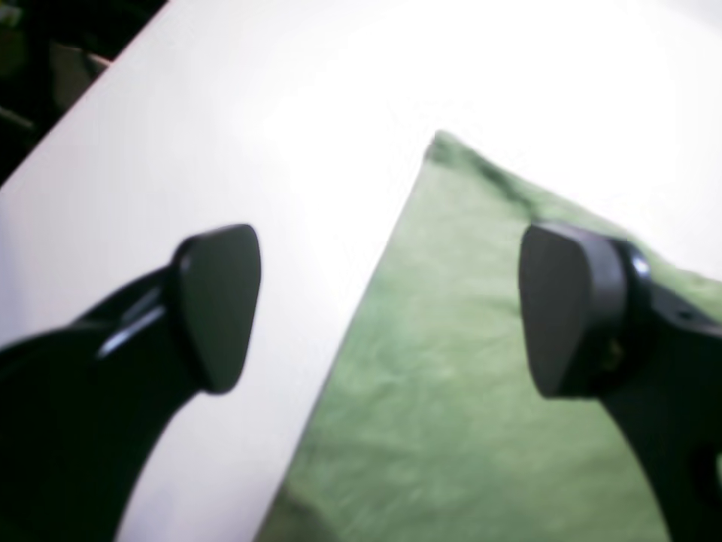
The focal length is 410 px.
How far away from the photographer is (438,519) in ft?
0.79

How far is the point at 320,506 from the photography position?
241mm

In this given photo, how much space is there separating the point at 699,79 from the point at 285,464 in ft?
1.64

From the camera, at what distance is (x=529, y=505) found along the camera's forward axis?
9.73 inches

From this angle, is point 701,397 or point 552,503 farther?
point 552,503

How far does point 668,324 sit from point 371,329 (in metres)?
0.22

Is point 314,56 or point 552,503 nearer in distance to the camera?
point 552,503

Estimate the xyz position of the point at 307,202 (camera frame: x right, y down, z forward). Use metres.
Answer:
(-0.038, -0.050, 0.303)

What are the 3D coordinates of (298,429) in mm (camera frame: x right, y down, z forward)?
(-38, 97, 254)

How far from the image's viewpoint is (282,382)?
0.860 feet

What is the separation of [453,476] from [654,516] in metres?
0.14

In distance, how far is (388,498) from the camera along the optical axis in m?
0.24

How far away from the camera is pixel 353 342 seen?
27.2 cm

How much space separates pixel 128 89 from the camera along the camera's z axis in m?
0.33

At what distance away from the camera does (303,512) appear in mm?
240

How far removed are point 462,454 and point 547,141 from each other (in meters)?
0.26

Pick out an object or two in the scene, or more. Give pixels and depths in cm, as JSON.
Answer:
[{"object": "cloth", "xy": [447, 361], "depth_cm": 27.2}]

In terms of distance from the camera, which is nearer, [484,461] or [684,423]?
[684,423]
